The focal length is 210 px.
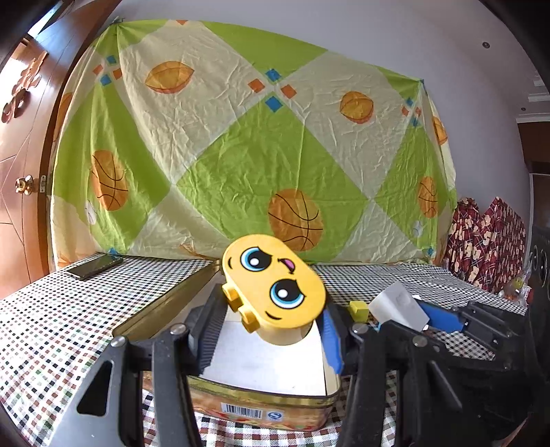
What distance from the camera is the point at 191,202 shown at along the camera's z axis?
1.635 ft

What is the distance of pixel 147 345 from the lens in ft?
0.229

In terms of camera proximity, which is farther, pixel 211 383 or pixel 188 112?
pixel 188 112

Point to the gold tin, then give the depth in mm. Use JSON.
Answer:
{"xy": [161, 309], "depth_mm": 221}

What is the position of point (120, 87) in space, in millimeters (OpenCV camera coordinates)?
(-433, -433, 381)

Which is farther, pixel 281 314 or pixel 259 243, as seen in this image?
pixel 259 243

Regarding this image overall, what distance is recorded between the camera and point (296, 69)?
0.475 m

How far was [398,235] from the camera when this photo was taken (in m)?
0.622

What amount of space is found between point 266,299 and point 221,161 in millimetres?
452

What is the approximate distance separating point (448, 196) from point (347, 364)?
1036 millimetres

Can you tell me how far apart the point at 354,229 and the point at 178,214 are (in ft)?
1.619

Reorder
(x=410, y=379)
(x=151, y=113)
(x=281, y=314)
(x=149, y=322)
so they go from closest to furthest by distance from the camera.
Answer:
(x=410, y=379) < (x=281, y=314) < (x=149, y=322) < (x=151, y=113)

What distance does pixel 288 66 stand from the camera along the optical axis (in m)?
0.468

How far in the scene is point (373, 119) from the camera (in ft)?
1.798

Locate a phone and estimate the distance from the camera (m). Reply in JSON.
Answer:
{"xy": [93, 265], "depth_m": 0.362}

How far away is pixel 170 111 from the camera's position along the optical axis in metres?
0.427

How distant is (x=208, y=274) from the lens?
369mm

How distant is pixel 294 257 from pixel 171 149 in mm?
479

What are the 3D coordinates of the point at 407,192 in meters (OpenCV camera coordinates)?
(0.483, -0.150, 0.607)
